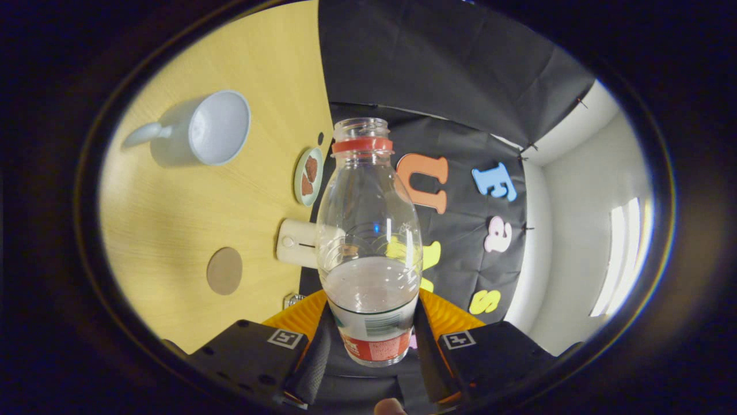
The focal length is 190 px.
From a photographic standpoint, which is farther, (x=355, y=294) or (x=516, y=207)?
(x=516, y=207)

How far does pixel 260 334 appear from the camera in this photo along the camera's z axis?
0.061 metres

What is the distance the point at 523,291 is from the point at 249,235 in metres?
1.796

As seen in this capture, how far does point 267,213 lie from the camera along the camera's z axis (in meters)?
0.428

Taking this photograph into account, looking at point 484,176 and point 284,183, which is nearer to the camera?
point 284,183

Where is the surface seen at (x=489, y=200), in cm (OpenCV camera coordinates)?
(73.9, -10.6, 104.9)

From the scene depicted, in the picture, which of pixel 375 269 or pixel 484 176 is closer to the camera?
pixel 375 269

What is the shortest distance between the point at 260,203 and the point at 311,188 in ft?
0.979

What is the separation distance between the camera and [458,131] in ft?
3.455

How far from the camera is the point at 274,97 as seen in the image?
31.1 cm

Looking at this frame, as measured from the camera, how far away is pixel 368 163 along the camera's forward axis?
3.80 inches

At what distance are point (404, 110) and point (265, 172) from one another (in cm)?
98.7

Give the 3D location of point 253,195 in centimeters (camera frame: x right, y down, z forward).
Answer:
(-26.7, -5.0, 35.7)

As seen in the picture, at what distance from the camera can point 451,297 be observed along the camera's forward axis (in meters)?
0.891

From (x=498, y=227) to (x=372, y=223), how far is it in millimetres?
1231

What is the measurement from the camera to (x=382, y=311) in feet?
0.309

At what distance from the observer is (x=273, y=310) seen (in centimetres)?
45.6

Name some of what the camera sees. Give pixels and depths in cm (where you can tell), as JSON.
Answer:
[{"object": "cup", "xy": [210, 128]}, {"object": "bench", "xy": [190, 230]}, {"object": "bottle", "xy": [368, 242], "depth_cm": 9.2}, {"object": "round brown coaster", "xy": [224, 271], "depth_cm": 26.2}]
